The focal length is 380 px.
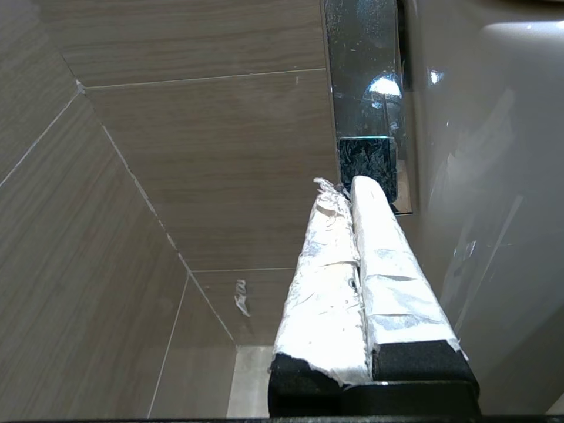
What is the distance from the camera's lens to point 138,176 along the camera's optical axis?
0.45 m

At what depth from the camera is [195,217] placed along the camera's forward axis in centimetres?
50.3

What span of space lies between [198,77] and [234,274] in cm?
32.5

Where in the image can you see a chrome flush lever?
(368, 105)

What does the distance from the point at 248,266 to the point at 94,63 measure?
0.34m

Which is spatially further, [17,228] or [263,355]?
[263,355]

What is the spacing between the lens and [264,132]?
406 millimetres

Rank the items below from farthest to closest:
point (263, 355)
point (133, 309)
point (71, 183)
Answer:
point (263, 355)
point (133, 309)
point (71, 183)

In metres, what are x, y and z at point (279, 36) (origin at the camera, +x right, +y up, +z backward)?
(-0.001, 0.151, -0.334)

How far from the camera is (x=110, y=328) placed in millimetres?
477

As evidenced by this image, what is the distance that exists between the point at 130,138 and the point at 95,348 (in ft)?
0.78

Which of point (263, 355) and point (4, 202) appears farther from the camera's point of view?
point (263, 355)

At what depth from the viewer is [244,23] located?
0.33 m

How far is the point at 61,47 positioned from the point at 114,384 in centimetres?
37.1

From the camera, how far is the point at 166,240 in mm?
534

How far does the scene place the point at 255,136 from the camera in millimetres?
410

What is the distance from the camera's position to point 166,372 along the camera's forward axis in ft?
2.00

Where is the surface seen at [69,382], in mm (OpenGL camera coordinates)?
(-212, -171, -396)
